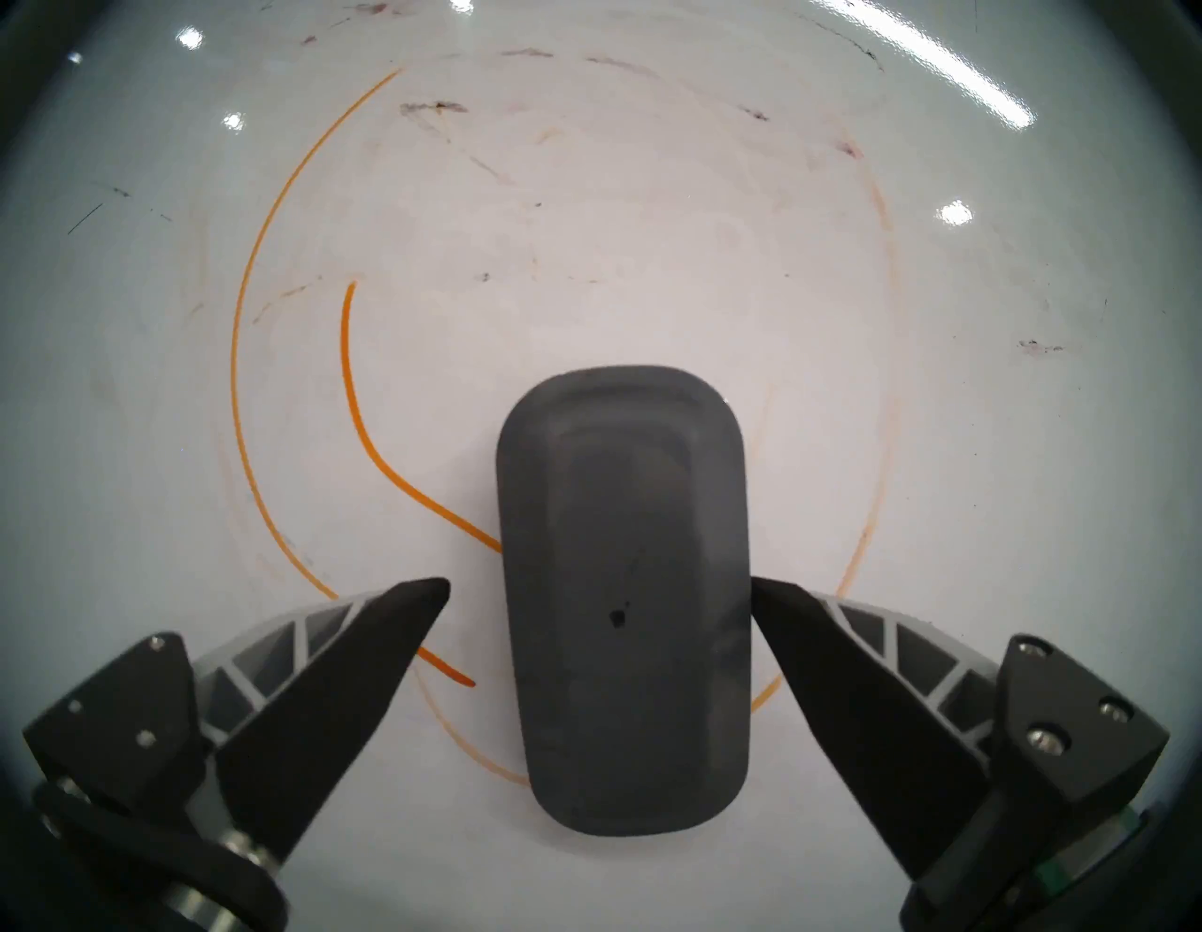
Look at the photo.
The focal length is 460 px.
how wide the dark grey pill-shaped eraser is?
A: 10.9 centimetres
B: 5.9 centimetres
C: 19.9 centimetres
B
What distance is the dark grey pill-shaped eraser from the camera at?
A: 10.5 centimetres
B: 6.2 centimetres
A
